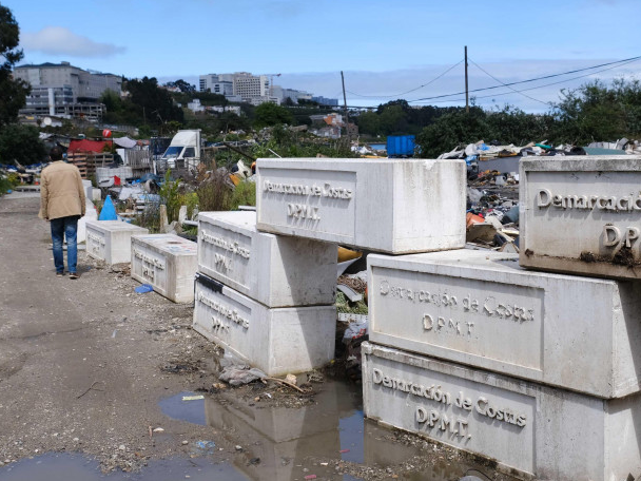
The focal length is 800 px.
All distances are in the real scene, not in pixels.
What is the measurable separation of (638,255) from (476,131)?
3907 centimetres

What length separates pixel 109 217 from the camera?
51.1 ft

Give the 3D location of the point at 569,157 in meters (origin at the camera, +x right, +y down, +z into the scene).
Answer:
(1.36, -0.45, 4.32)

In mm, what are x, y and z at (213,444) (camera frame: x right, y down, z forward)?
(-739, 1411, 5525)

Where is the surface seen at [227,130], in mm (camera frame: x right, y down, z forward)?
(-7484, -8853, 64828)

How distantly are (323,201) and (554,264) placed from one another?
2.27 metres

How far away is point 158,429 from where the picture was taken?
5758 millimetres

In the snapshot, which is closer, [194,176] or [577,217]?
[577,217]

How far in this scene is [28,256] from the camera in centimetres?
1383

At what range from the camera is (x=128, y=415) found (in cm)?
605

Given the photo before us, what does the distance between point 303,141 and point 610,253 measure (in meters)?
33.2

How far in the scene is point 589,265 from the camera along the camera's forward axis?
14.0 feet

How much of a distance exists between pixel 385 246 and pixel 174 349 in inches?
125

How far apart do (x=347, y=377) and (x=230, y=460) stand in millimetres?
1979

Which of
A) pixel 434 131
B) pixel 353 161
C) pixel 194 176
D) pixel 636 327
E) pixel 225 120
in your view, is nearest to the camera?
pixel 636 327

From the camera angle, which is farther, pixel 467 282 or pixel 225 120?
pixel 225 120

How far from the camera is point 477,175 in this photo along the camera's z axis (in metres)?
28.3

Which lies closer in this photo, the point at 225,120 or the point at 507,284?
the point at 507,284

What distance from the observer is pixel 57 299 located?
1022 cm

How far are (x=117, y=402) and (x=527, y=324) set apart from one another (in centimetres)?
338

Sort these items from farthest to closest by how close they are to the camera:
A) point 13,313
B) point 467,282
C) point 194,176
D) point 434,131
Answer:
point 434,131 → point 194,176 → point 13,313 → point 467,282

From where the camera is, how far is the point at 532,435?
4.60 m

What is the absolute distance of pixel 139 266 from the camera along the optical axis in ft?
37.3
